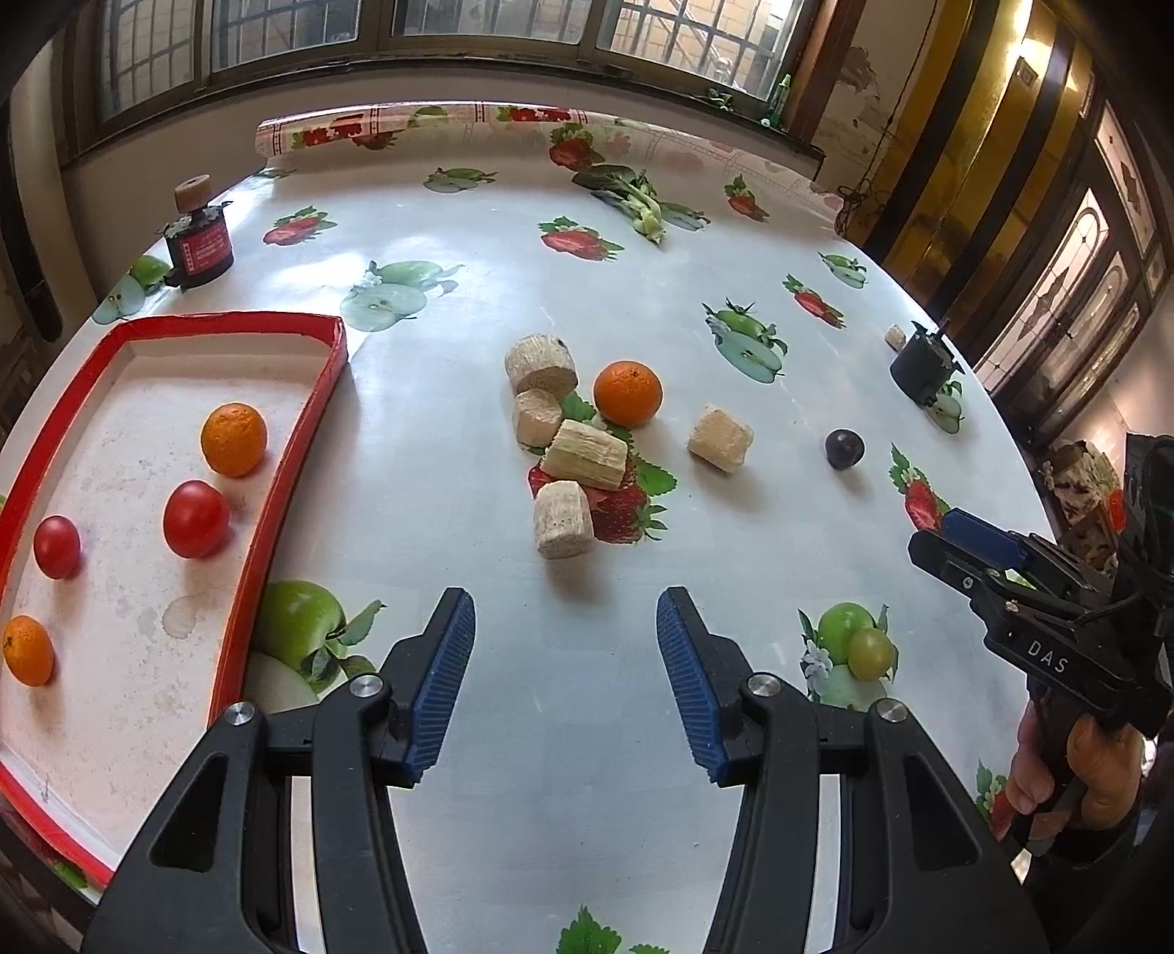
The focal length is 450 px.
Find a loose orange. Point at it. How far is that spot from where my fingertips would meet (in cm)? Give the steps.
Where the fingertips would meet: at (563, 599), depth ≈ 13.1 cm
Loose orange: at (628, 393), depth ≈ 22.5 cm
Forward = object depth - fingertip depth = 22.5 - 13.1 = 9.4 cm
Right of the fingertips ≈ 3.3 cm
Down from the fingertips ≈ -7.9 cm
Straight-line distance = sqrt(forward^2 + right^2 + down^2) = sqrt(9.4^2 + 3.3^2 + (-7.9)^2) = 12.7 cm
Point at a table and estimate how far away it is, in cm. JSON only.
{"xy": [456, 456], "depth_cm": 21.4}
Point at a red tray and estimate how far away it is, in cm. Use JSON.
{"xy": [290, 448], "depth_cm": 16.4}
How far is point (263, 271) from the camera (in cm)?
27.9
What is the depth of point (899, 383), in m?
0.358
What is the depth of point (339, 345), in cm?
20.3
